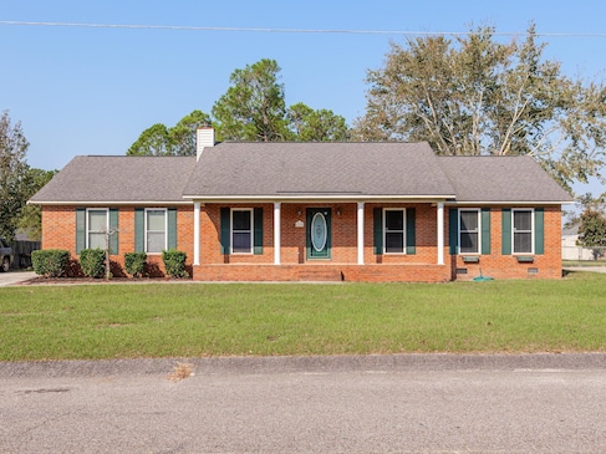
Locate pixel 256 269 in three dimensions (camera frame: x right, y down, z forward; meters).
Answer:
(-1.61, 1.49, 19.53)

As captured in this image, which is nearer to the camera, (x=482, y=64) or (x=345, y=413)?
(x=345, y=413)

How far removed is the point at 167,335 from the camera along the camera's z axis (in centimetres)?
835

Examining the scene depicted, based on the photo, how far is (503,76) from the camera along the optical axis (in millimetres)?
38884

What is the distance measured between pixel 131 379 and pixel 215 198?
45.2 feet

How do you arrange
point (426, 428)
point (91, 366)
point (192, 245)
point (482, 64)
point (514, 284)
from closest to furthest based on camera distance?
point (426, 428), point (91, 366), point (514, 284), point (192, 245), point (482, 64)

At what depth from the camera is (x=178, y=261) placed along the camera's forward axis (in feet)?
68.2

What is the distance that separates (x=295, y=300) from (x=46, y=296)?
21.1ft

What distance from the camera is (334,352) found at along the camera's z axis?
7.29m

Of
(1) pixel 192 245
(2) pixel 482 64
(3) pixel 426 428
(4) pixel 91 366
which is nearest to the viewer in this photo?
(3) pixel 426 428

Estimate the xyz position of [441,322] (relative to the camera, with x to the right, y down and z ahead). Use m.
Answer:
(2.34, 1.62, 9.35)

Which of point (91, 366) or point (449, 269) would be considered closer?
point (91, 366)

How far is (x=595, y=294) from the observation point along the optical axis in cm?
1464

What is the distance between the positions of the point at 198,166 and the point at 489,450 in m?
20.0

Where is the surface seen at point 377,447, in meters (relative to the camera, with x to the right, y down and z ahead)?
(0.58, 1.72, 4.29)

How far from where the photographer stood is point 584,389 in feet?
19.5

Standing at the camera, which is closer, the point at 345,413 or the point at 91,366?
the point at 345,413

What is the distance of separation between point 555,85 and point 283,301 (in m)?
32.7

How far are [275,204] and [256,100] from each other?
2849 centimetres

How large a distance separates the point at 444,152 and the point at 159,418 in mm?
39381

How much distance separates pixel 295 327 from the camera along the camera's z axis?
8.96 meters

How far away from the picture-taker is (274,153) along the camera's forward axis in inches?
953

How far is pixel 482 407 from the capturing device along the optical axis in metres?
5.33
